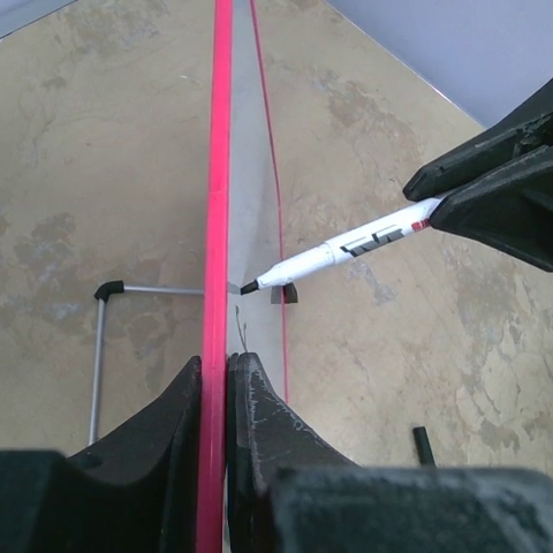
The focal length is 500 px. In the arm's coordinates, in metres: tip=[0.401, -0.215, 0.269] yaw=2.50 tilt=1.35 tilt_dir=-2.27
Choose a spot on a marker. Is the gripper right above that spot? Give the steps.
Marker: pixel (408, 221)
Spot straight below the gripper: (225, 361)
Error right in the picture ≈ 0.065 m
Error up in the picture ≈ 0.057 m
Picture right, in the arm's axes = (cos(yaw), sin(yaw)) = (cos(2.50), sin(2.50)) = (-0.801, 0.598)
Picture up, in the arm's axes = (-sin(yaw), cos(yaw)) = (-0.598, -0.801)
Move = error right × picture right + error up × picture up = 0.065 × (-0.801, 0.598) + 0.057 × (-0.598, -0.801) = (-0.086, -0.007) m
Goal = tip + move = (0.401, -0.215) + (-0.086, -0.007) = (0.315, -0.222) m
Length of the move = √((-0.086)² + (-0.007)²) = 0.086 m
Lined up (within 0.02 m)? 0.086 ≥ 0.02, so no
